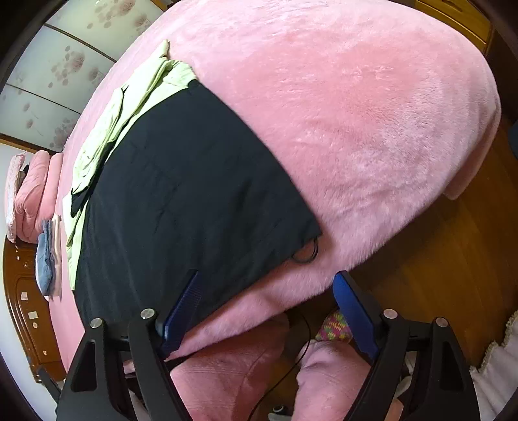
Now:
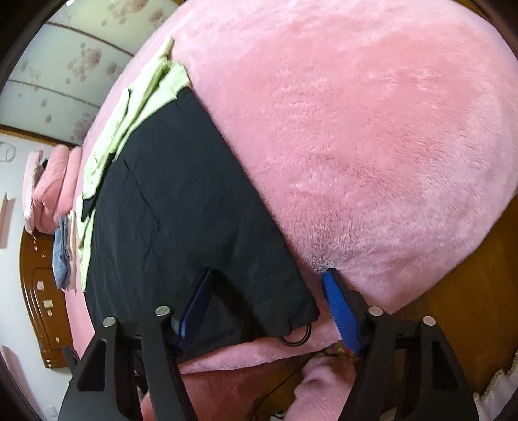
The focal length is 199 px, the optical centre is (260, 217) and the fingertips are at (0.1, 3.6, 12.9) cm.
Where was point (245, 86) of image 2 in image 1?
[251, 79]
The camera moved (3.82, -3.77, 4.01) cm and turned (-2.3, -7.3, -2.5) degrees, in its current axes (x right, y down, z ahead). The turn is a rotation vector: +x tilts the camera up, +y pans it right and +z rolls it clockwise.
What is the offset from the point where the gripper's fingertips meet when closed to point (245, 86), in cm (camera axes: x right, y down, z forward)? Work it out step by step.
Same point in image 1: (251, 79)
Lens distortion: too large to triangulate
Estimated depth ≈ 14.3 cm
Right of the camera ≈ -1.3 cm
Down from the camera ≈ -11.2 cm
From the fingertips = (right, down, depth) − fingertips = (-1.3, -11.2, 14.3) − (0.1, 3.6, 12.9) = (-1.4, -14.8, 1.4) cm
Is that point where the fingertips would close? no
